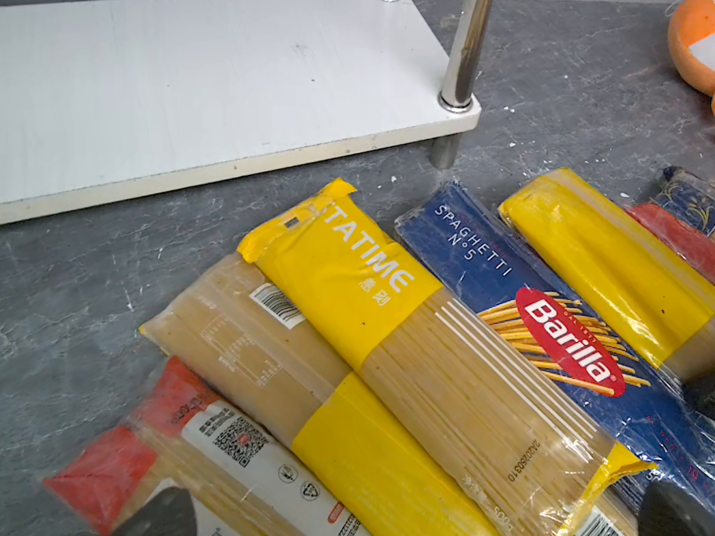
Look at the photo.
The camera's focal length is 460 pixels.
**Question:** Coming at the blue Barilla pack at pixel (495, 274) from the side opposite the gripper: is that from the right or left in the image?
**Answer:** right

**Question:** Compared with the blue Barilla pack at pixel (495, 274), does the yellow pack at pixel (508, 436) have more room between it and the photo's top edge?
**Answer:** yes

